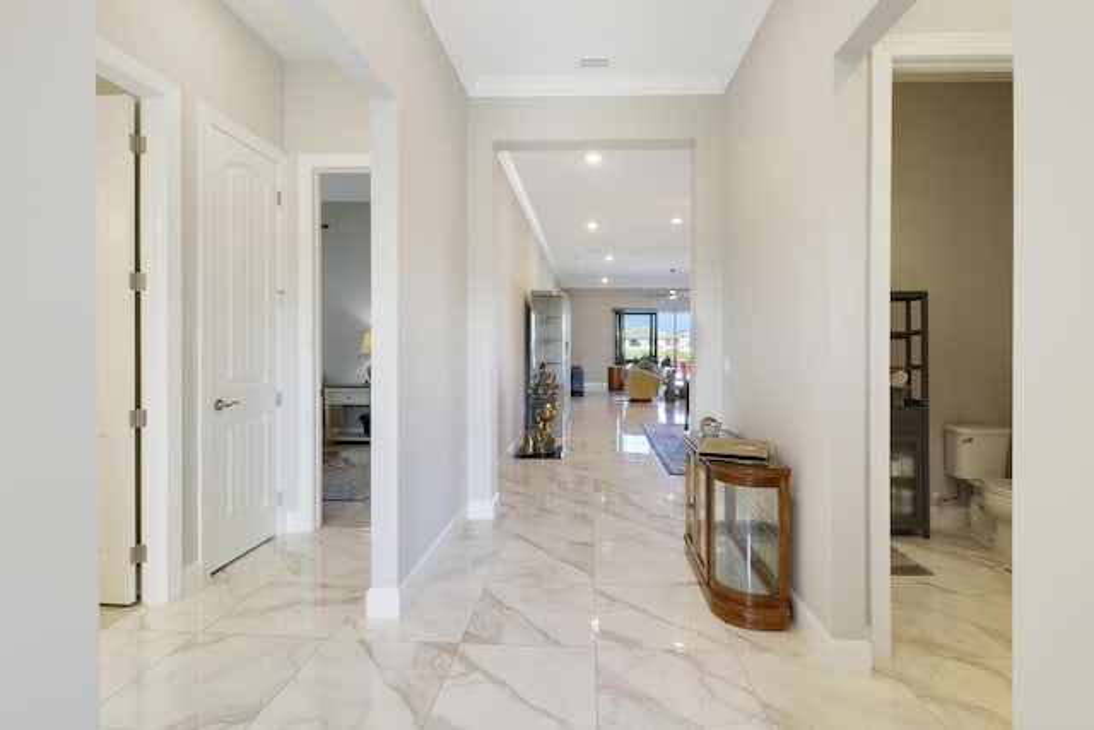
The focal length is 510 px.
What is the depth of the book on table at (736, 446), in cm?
238.3
